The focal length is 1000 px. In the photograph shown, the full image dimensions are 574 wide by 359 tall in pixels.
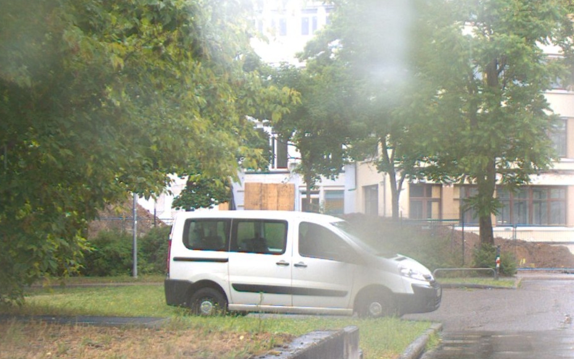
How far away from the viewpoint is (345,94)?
3515 centimetres

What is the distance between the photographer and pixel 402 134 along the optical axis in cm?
3429

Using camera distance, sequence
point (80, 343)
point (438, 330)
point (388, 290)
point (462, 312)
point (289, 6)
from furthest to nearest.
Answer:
point (462, 312) → point (388, 290) → point (438, 330) → point (289, 6) → point (80, 343)

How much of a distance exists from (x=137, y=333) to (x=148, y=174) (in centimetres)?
232

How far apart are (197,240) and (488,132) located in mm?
15934

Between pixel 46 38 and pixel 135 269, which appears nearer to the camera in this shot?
pixel 46 38

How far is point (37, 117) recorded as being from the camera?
7.97m

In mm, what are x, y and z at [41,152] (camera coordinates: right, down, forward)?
(-1817, -186, 7541)

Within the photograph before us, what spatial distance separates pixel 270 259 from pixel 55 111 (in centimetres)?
927

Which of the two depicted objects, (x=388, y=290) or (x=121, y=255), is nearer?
(x=388, y=290)

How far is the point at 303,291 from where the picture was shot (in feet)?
55.6

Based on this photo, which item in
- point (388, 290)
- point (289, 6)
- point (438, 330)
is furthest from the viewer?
point (388, 290)

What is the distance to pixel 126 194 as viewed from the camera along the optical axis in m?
9.12

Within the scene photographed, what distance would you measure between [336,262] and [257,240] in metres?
1.43

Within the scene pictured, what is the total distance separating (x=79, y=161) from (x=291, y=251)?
8.83 metres

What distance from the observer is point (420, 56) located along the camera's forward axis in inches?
1475

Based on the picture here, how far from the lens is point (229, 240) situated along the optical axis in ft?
57.5

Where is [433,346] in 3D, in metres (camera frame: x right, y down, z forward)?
(2.05, 2.23, 13.80)

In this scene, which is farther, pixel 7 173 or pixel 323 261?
pixel 323 261

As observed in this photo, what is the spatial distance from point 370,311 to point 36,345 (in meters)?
10.3

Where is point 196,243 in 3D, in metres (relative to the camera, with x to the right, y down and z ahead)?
(-1.59, 1.07, 17.66)

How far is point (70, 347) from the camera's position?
6.56 m

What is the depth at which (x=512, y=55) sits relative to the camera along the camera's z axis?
101 feet
